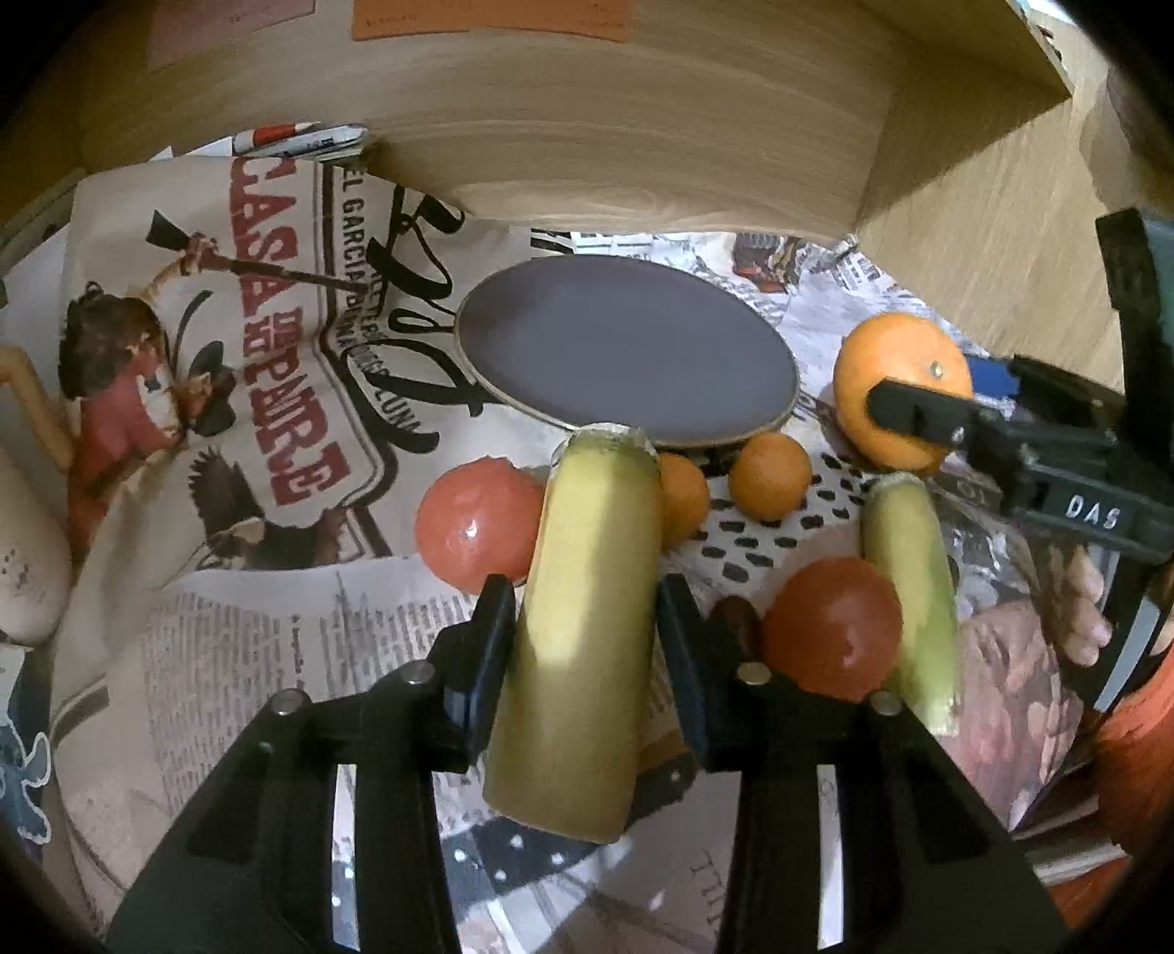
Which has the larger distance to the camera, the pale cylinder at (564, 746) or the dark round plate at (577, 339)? the dark round plate
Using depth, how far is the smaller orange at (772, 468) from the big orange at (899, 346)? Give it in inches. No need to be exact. 3 inches
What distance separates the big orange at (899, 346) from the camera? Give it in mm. 140 millimetres
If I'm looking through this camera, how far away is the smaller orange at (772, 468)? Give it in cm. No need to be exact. 17 centimetres
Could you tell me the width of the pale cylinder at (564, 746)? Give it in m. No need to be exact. 0.03 metres
